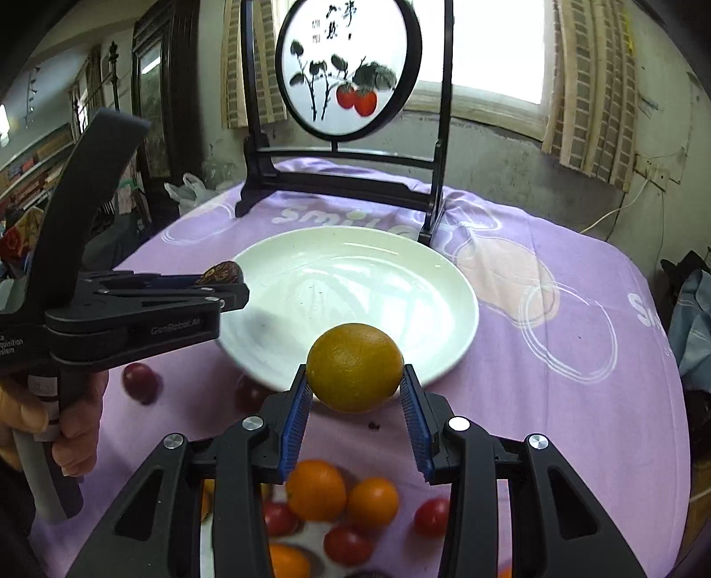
Prompt: distance camera the round painted panel at (349,67)
No need to be exact.
Response: About 11 in.

Prompt: Are the camera and the largest at (316,489) separated by more than 13 in?
Response: No.

Prompt: Could you work out the distance between the spot at pixel (155,153) and the purple cloth at (556,400)? No need to be exact.
Response: About 75 in.

Prompt: How far is the purple cloth at (556,400) from me, looking through this camera? No need to be exact.
Response: About 8 in.

Prompt: Could you figure out which of the spot at pixel (364,154) and the brown fruit at (221,272) is farther away?
Response: The spot at pixel (364,154).

Prompt: the spot at pixel (155,153) further from lens than the spot at pixel (321,310)
Response: Yes.

